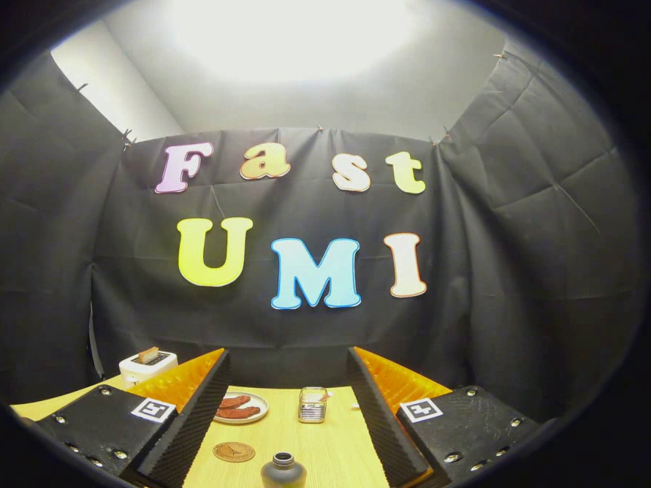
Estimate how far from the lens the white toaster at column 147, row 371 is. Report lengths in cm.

40.5 cm.

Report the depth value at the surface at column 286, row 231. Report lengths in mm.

About 892 mm.

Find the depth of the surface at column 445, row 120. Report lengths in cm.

203.6 cm, roughly.

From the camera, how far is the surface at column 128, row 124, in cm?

Close to 134.9 cm.

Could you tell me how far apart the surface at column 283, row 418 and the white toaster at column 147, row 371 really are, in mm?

392 mm

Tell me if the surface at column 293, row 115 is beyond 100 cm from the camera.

Yes

